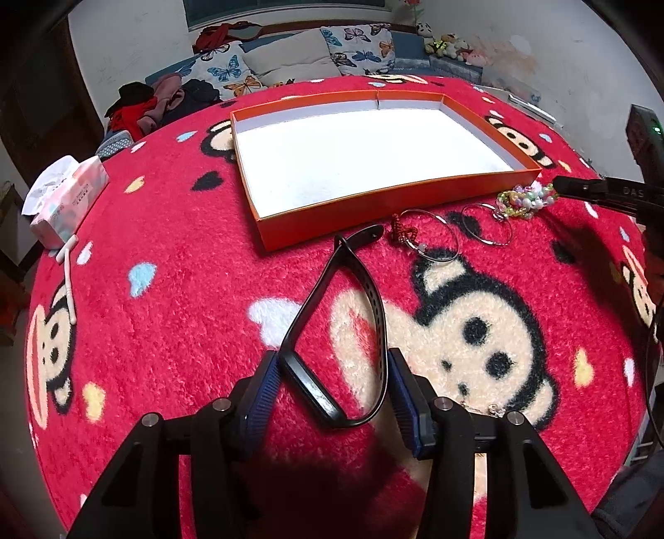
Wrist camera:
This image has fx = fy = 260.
Tell me how far into the scene the point at (333, 71) sits, measured from the camera.
(a) 319 mm
(b) 1263 mm
(c) 635 mm
(d) 2510 mm
=> b
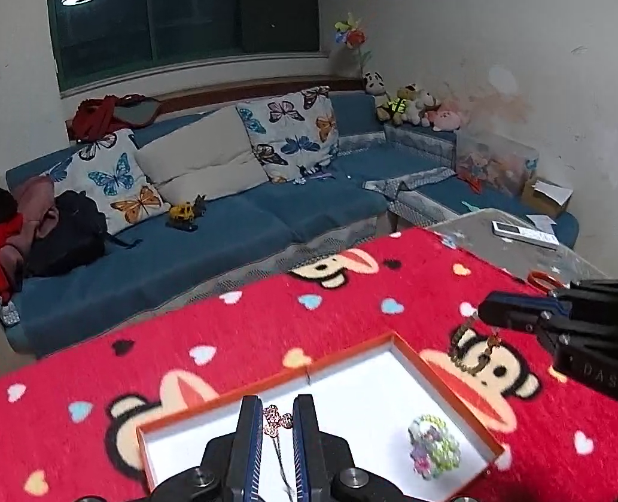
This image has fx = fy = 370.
Tell me how far into the scene the point at (177, 450) sits, measured from the camera.
(a) 298 mm
(b) 136 mm
=> a
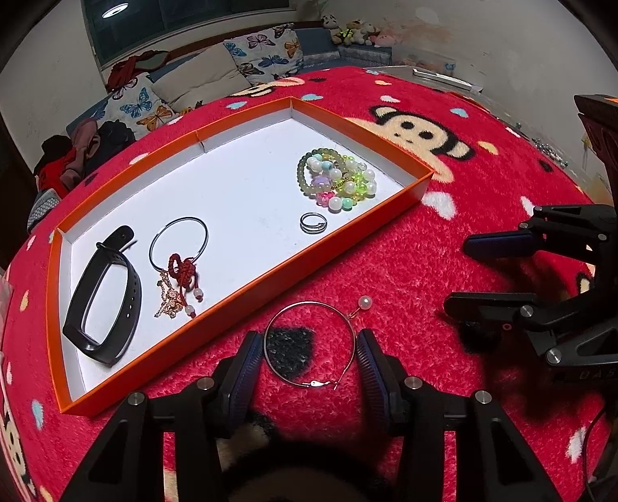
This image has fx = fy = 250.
Tell me how far into the scene the point at (222, 309) sits, measured from the camera.
(a) 197 mm
(b) 107 mm
=> b
